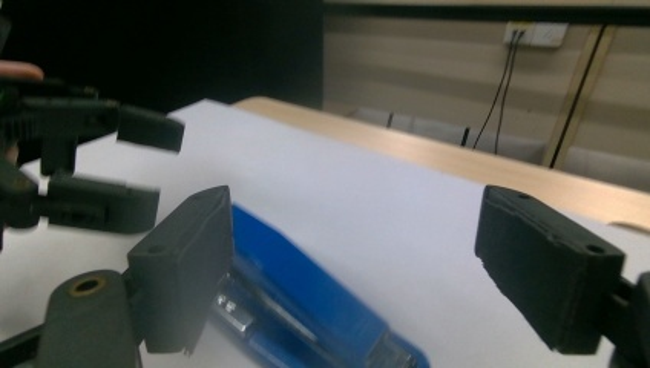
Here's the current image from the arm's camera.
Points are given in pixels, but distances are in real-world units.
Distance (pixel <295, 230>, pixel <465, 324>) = 13.4 cm
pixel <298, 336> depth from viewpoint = 16.7 cm
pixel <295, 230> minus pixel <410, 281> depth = 4.8 cm
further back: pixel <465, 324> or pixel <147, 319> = pixel <465, 324>
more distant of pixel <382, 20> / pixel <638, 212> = pixel <382, 20>
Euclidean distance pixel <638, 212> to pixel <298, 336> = 31.6 cm
